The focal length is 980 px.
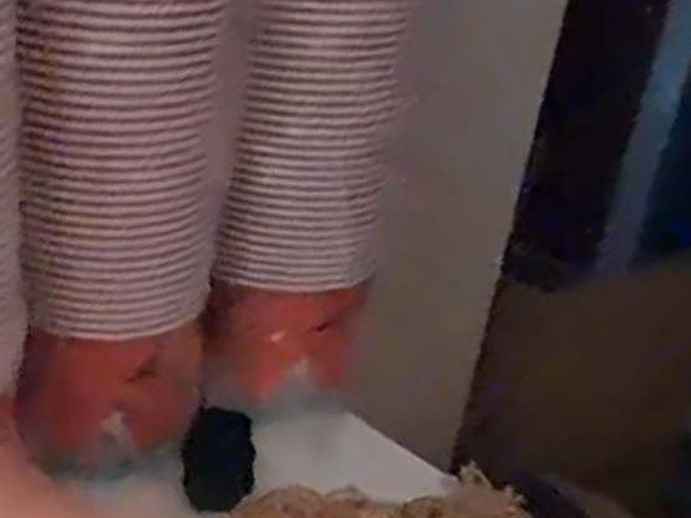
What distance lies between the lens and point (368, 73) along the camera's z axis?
0.723 metres

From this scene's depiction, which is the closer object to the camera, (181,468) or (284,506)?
(284,506)

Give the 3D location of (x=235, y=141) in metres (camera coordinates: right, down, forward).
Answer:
(-0.081, -0.084, 0.708)

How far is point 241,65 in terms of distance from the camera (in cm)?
68.6

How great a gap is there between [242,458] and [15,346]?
229mm

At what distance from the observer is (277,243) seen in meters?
0.751

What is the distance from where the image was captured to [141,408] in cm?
69.4

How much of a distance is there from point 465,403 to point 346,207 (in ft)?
0.769

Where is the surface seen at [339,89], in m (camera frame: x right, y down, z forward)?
(-0.008, -0.120, 0.719)

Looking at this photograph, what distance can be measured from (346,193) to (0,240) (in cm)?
28.8

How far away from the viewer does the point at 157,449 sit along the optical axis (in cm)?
70.2

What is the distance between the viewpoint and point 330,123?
28.72 inches

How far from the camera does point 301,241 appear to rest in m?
0.760

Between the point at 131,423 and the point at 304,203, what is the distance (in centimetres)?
21.0

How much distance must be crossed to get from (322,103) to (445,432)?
0.347m

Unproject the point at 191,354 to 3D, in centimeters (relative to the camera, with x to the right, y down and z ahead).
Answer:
(-11.5, 7.1, 71.4)

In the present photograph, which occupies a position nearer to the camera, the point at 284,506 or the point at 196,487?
the point at 284,506

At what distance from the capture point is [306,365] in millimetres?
787

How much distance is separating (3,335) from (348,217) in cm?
30.0

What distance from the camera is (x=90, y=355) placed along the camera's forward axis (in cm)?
67.1
